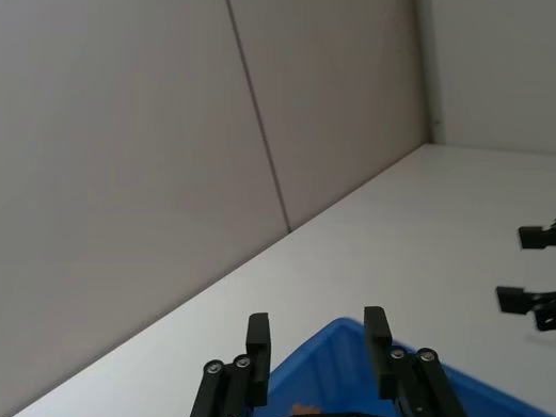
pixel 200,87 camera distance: 55.8 cm
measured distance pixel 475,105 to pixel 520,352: 55.9 cm
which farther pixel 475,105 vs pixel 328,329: pixel 475,105
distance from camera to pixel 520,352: 38.9 cm
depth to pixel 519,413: 27.0 cm
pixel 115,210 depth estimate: 51.7 cm
